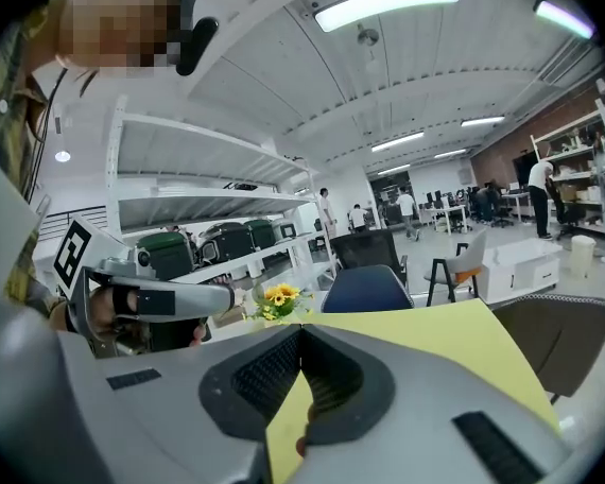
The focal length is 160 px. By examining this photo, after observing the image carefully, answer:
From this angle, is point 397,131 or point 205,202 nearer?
point 205,202

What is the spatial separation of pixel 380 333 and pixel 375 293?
1.202 feet

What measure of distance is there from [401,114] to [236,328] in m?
4.269

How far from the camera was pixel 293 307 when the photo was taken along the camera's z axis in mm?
491

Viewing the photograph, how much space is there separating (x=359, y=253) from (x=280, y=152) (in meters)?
2.259

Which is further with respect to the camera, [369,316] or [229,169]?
[229,169]

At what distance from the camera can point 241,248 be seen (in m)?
1.014

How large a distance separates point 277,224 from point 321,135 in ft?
8.724

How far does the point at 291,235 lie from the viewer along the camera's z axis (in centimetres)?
167.0

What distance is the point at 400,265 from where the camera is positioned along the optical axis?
1.109 meters

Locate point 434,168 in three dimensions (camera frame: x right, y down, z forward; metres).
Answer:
(4.593, -2.596, 4.410)

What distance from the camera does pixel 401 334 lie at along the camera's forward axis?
35.1 cm

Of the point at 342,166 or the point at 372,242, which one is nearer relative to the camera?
the point at 372,242

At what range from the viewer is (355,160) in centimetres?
487.8

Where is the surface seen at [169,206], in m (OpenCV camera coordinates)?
(-0.770, -0.212, 0.760)

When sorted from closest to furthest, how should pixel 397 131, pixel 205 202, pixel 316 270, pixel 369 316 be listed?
pixel 369 316 < pixel 205 202 < pixel 316 270 < pixel 397 131

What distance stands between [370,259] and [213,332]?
1.183 metres

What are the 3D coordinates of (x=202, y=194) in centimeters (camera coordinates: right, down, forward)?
(-54.3, -26.0, 77.0)

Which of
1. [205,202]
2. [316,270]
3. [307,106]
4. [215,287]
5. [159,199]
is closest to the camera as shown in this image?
[215,287]

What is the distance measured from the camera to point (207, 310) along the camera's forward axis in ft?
0.371

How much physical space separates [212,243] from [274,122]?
2470 millimetres

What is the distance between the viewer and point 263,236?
1.290 meters

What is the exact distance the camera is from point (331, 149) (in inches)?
150.07
